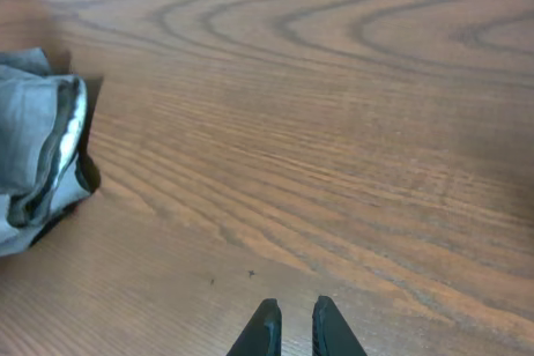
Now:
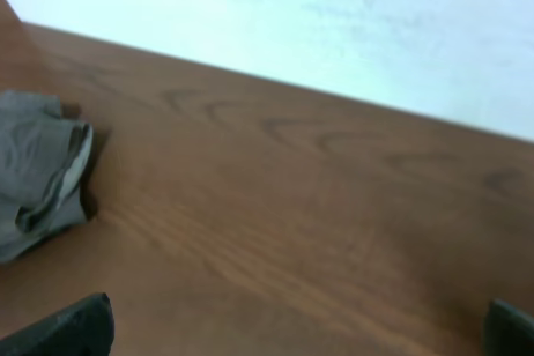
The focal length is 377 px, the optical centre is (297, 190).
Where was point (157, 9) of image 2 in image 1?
out of view
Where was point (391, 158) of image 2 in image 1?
[468, 32]
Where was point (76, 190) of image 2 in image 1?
[74, 158]
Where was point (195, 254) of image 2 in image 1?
[210, 220]
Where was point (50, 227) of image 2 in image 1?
[50, 210]
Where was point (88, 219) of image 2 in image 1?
[91, 191]
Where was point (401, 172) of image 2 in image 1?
[487, 51]
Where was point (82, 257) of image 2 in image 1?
[90, 238]
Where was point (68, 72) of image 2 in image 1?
[52, 15]
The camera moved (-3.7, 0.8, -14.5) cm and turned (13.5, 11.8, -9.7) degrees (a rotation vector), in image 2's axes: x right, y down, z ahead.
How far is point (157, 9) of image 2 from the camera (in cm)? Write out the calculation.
In image 1: out of view, so can't triangulate
Estimated depth ≈ 64.6 cm
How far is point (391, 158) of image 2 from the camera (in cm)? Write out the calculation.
In image 1: (468, 32)
Lens distortion: small
With the camera's turn undone = (468, 32) rotated by (-13.5, -11.8, 9.7) degrees = (388, 156)
Disparity in x = 388 - 391 = -3 px, too small to triangulate
Estimated depth ≈ 52.5 cm
